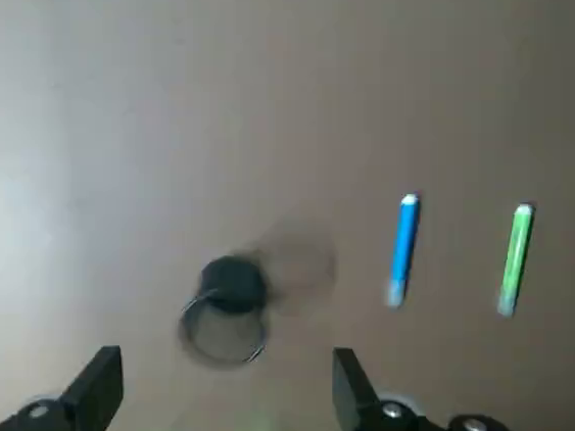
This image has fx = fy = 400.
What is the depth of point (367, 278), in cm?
44.8
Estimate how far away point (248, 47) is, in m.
0.38
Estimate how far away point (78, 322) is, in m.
0.49
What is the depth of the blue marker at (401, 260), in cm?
46.6
